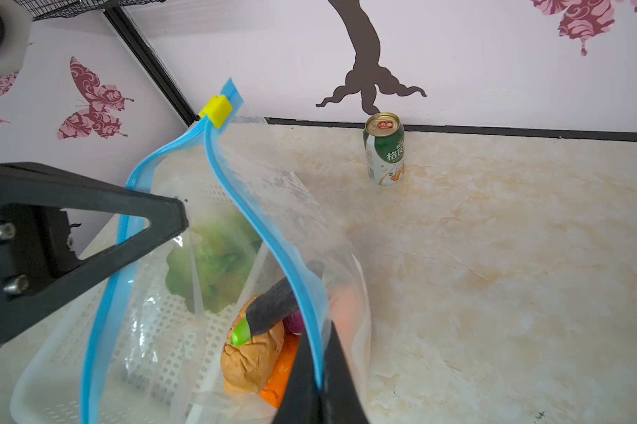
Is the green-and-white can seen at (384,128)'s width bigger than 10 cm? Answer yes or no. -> no
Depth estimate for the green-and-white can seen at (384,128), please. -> around 40.7 cm
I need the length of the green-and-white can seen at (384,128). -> around 11.7 cm
